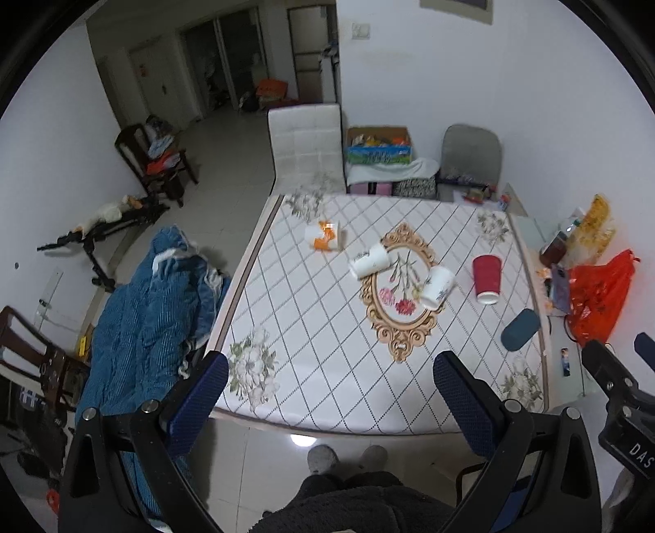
how far away is the red cup at (487, 279) from the camera in this shot
[cm]
55.3 centimetres
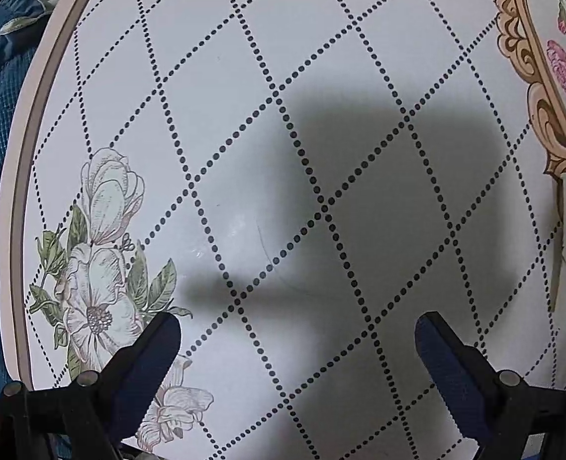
how far away is the white table at (294, 112) from the camera in this shot
[cm]
14.9 centimetres
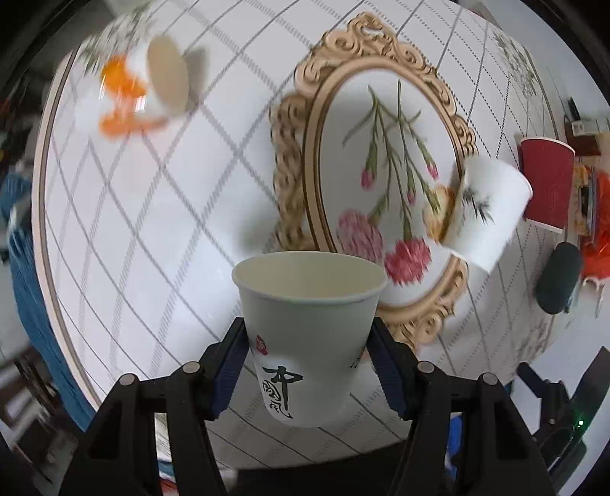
how far away is the white paper cup at (305, 336) from the camera in this shot
[cm]
8.2 centimetres
